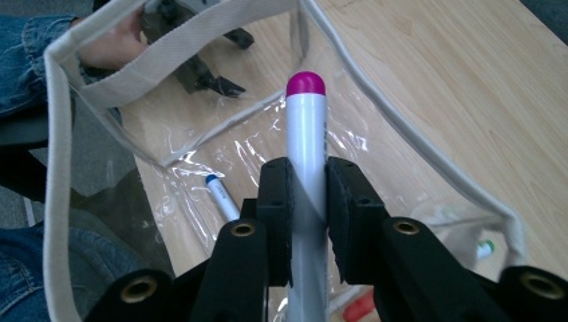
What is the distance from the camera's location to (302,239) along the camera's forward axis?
0.11 m

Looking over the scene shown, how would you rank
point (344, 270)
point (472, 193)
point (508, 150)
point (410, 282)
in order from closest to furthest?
point (410, 282), point (344, 270), point (472, 193), point (508, 150)

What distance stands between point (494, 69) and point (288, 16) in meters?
0.30

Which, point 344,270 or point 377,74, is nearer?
point 344,270

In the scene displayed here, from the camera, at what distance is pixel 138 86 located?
211mm

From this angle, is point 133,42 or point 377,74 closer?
point 133,42

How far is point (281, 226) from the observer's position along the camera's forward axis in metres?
0.08

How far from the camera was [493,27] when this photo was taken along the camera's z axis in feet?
1.39

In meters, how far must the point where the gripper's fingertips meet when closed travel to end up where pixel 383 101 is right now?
0.07

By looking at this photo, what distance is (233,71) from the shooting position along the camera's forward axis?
40.5cm

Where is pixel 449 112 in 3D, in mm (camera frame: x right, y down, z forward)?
(216, -63, 377)

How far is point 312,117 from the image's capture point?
0.410 feet

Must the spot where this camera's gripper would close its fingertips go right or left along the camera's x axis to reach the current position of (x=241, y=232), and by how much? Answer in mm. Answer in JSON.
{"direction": "left", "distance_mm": 20}

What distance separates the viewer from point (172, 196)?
341 mm

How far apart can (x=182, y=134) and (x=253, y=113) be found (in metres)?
0.09

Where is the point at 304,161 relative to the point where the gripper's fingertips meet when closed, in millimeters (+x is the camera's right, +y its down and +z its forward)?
(0, -6, 9)

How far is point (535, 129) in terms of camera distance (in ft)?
1.20

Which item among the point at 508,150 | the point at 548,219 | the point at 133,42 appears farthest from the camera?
the point at 508,150

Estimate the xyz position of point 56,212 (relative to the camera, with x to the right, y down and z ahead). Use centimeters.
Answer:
(-10.5, 2.4, 13.4)

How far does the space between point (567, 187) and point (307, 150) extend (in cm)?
39.2

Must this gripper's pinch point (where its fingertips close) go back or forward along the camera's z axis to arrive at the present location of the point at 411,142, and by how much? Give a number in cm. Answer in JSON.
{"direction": "forward", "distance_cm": 3.2}

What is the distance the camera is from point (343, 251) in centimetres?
8.6

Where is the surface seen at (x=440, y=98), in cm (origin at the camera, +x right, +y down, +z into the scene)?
(20.7, -8.2, 38.4)

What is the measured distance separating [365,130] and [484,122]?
6.07 inches

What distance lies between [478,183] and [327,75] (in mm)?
230
